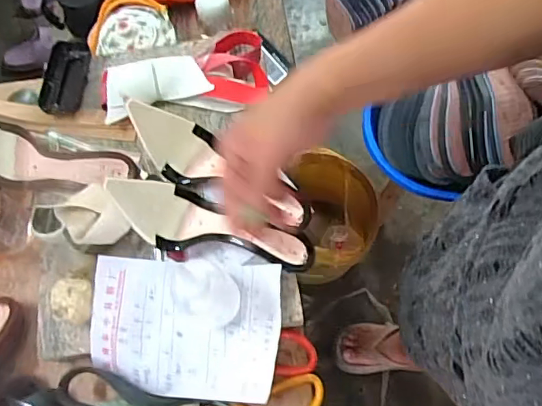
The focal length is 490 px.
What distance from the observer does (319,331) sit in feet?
4.13

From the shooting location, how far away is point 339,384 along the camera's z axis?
1.23m

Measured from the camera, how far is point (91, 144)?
24.66 inches

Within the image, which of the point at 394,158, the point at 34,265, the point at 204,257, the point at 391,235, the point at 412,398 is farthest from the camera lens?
the point at 391,235

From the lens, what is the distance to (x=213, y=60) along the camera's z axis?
0.63m

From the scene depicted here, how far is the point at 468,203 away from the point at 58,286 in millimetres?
443

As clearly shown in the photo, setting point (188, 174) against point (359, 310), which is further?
point (359, 310)

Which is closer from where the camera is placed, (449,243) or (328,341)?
(449,243)

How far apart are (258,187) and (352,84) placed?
10.8 centimetres

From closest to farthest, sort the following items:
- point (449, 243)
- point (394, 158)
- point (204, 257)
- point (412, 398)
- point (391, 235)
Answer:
point (449, 243), point (204, 257), point (394, 158), point (412, 398), point (391, 235)

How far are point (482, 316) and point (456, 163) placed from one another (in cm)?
39.5

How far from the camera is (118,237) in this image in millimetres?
557

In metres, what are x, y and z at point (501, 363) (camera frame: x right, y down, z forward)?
(0.126, 0.088, 0.269)

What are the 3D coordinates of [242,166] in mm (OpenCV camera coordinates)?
(-23, -29, 392)

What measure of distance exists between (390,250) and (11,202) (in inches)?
38.73

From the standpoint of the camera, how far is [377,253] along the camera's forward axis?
4.414ft

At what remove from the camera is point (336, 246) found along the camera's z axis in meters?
1.15

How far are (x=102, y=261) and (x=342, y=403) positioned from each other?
872mm

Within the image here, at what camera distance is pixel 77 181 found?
60.7 cm

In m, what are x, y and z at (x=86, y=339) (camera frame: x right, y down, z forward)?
(-0.208, 0.154, 0.554)

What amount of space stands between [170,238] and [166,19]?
471 mm

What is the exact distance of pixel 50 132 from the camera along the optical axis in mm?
626
